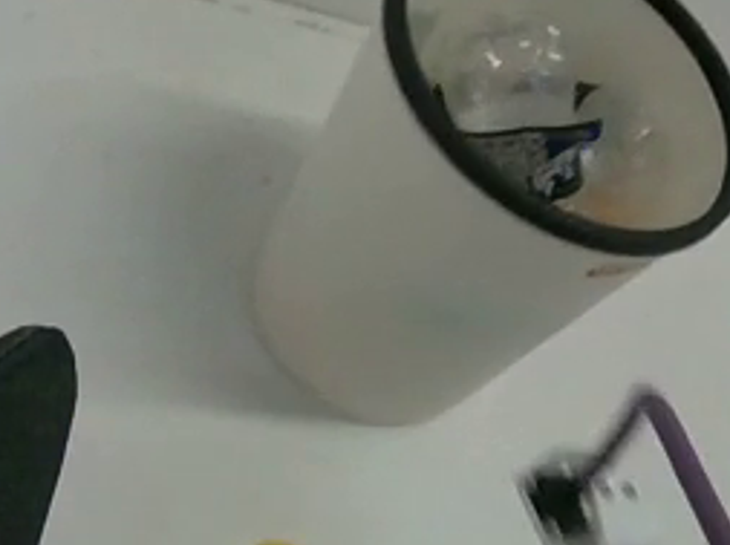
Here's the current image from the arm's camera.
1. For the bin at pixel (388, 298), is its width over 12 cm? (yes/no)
Yes
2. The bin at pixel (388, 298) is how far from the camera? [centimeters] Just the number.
53.1
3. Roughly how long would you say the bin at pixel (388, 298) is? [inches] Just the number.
10.9
